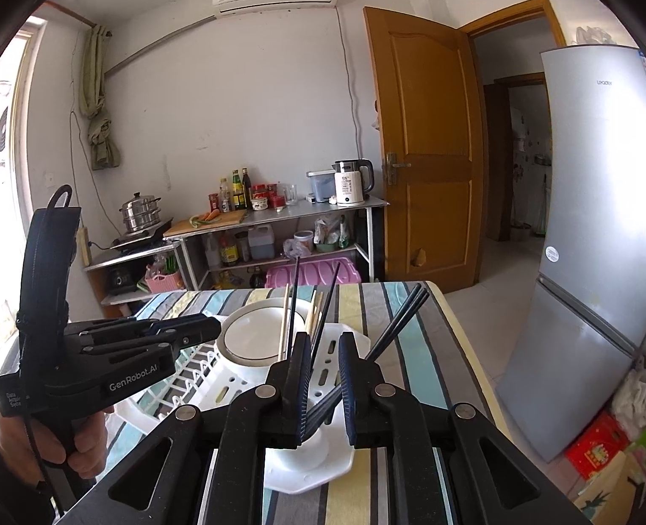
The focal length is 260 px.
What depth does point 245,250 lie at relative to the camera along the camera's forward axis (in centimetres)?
162.6

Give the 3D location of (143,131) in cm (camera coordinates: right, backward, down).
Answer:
(-122.9, -131.2, -92.5)

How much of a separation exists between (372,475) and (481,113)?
6.439 feet

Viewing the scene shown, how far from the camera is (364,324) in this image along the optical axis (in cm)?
46.1

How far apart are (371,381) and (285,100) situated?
1761 millimetres

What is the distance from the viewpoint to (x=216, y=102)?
136.7cm

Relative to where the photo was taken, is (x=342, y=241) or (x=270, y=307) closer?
(x=270, y=307)

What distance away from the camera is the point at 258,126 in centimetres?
147.9

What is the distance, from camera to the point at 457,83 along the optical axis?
1205mm

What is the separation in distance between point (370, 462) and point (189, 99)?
1944 millimetres

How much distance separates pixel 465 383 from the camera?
299 millimetres

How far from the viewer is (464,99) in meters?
1.257

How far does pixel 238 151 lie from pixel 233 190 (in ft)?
0.853

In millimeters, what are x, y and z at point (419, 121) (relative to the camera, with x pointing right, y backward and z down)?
(555, -1278, -819)

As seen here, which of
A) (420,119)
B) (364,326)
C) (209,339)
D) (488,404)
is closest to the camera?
(209,339)

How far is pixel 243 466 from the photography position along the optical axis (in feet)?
0.156

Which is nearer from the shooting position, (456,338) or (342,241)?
(456,338)

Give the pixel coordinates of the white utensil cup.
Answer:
[299, 451]
